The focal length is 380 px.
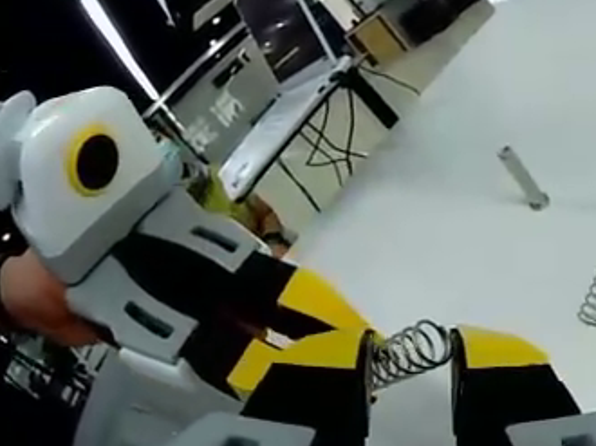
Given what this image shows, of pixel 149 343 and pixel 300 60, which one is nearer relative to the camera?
pixel 149 343

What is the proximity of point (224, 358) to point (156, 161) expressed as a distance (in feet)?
0.31

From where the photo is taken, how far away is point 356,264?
0.42 m

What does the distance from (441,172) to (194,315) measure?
1.113ft

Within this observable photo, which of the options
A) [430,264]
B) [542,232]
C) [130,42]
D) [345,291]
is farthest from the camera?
[130,42]

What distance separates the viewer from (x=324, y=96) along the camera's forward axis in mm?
515

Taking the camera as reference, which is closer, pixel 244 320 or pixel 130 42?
pixel 244 320

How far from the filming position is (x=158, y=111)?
549.5 cm

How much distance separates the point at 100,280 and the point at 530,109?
0.41m

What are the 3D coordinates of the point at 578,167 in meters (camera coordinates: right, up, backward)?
(0.214, 0.038, -0.235)

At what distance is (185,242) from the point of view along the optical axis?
17.1 cm

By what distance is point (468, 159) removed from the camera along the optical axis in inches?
14.77

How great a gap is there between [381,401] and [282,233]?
3.364ft

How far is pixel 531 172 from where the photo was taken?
27.8 cm

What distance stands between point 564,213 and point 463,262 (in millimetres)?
89

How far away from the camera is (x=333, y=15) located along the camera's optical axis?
5148mm

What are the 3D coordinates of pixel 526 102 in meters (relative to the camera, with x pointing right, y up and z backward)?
(0.249, 0.132, -0.352)

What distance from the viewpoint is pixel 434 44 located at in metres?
4.04

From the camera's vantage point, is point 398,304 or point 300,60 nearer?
point 398,304

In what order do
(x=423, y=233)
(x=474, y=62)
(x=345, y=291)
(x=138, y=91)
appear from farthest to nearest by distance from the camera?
(x=138, y=91), (x=474, y=62), (x=345, y=291), (x=423, y=233)

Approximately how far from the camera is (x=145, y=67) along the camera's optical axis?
197.85 inches

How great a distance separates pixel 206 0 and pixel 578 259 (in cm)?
600.9

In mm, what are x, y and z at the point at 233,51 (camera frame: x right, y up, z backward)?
(-1110, 2565, -5478)
